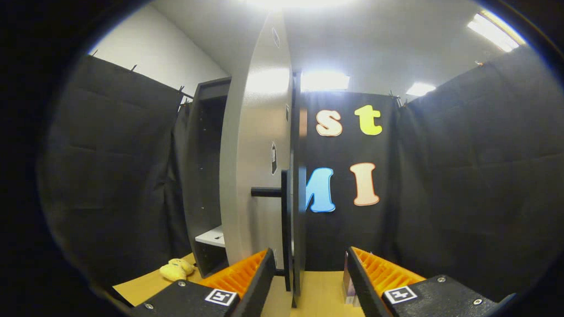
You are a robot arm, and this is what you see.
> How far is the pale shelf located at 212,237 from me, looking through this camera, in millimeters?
about 549 millimeters
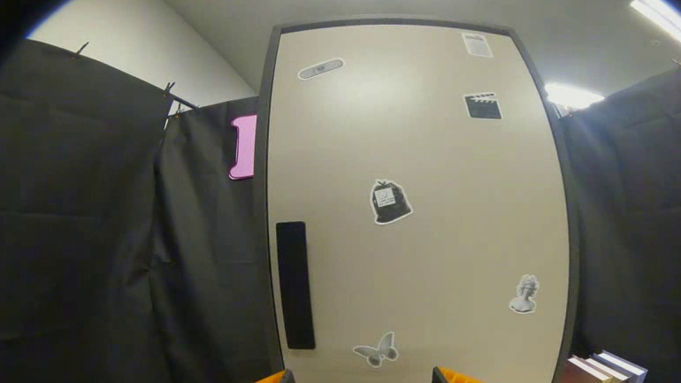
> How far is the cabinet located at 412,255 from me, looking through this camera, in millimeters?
about 280 millimeters
